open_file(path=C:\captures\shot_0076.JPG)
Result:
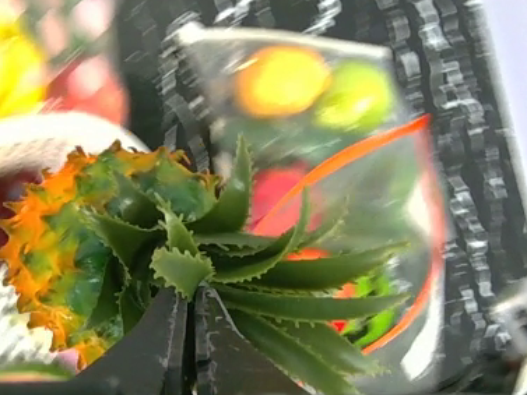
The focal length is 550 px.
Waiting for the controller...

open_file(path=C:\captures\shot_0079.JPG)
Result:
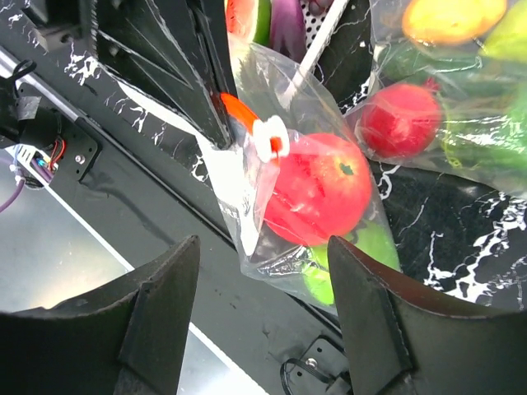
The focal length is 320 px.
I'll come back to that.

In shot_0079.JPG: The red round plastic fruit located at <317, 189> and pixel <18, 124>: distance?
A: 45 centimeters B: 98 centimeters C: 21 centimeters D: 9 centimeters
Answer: A
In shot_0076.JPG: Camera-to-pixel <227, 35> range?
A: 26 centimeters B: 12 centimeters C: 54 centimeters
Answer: C
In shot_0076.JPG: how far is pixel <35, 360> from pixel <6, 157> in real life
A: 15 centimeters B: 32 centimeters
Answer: A
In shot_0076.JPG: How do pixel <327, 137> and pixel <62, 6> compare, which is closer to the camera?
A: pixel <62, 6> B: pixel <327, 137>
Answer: A
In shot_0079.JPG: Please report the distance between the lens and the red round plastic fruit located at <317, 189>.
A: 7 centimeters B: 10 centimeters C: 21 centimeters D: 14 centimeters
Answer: C
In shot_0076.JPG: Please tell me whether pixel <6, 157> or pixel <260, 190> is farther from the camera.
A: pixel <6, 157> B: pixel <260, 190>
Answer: B
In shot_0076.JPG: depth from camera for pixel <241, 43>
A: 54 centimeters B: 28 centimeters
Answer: A
